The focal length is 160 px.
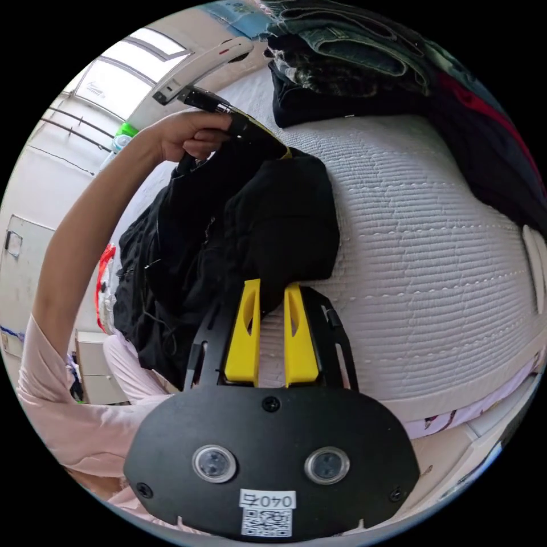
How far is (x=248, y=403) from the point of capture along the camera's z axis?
4.3cm

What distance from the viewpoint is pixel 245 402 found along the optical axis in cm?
4.3
